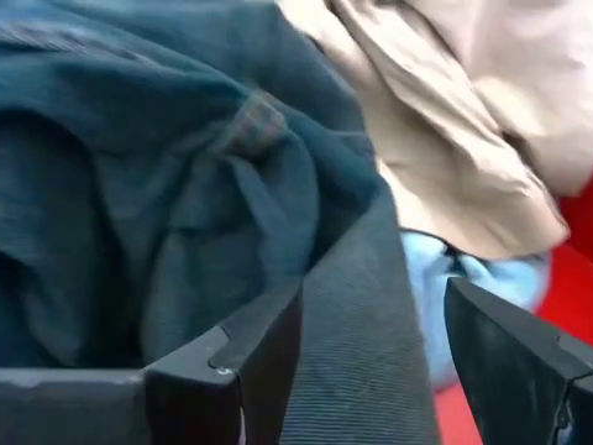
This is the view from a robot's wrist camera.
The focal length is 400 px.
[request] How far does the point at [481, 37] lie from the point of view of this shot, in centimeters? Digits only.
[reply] 31.3
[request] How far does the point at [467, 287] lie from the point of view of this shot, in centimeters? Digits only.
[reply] 9.2
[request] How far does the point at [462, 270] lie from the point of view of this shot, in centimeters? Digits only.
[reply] 29.4
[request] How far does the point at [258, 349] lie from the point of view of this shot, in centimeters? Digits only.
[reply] 6.7
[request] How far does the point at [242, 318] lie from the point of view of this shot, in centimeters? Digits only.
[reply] 7.8
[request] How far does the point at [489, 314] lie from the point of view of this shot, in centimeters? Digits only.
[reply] 7.6
